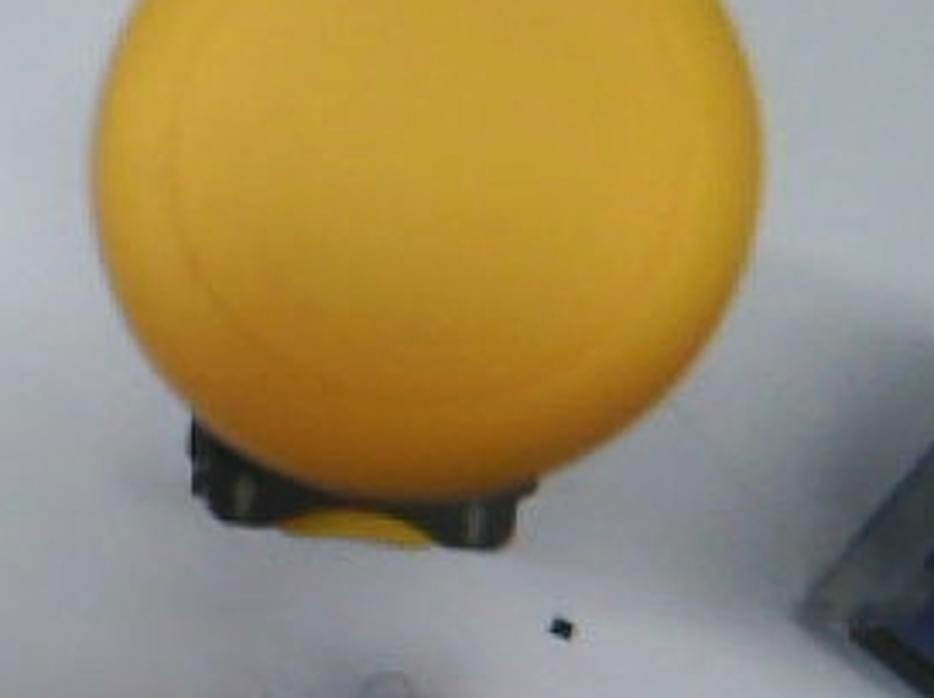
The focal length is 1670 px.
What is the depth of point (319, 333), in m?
0.094
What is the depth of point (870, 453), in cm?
16.9
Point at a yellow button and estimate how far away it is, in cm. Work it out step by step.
Position in the image: (429, 155)
Edge pixels: (97, 167), (757, 167)
Apparent size = 757 − 97 = 660 px
Actual size ≈ 3.8 cm
Distance = focal length × actual size ÷ apparent size = 1670 × 3.8 ÷ 660 = 9.6 cm
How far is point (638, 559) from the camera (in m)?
0.169
